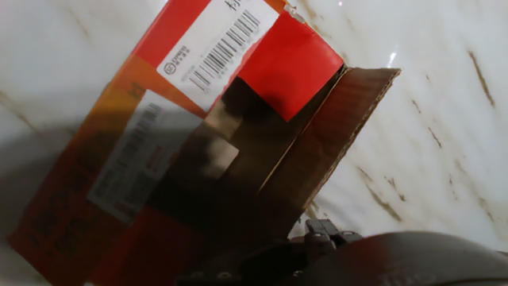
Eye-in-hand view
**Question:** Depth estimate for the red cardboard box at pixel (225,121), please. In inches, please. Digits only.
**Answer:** 15.0

